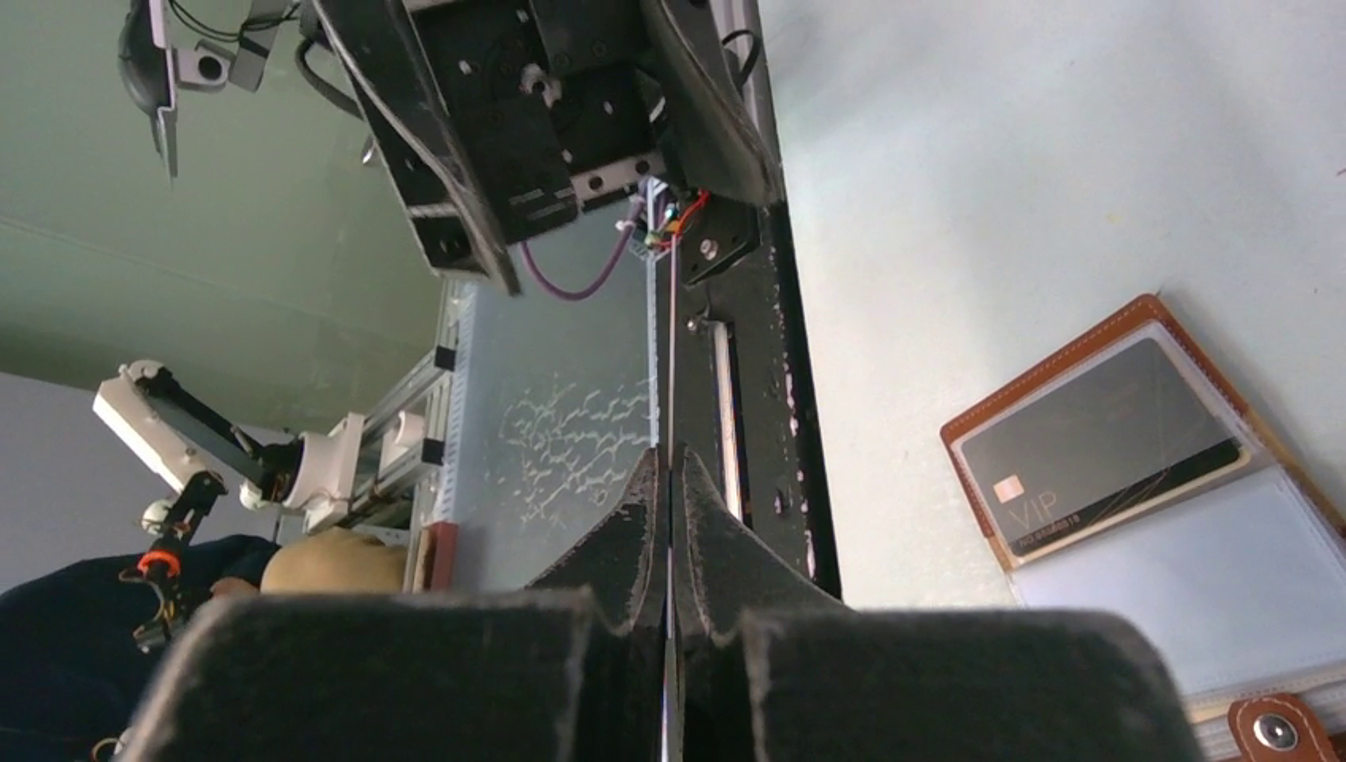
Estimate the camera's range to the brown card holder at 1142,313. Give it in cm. 26.4
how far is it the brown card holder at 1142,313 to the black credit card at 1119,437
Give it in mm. 50
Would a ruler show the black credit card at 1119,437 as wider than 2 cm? Yes.
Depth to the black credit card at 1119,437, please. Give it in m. 0.255
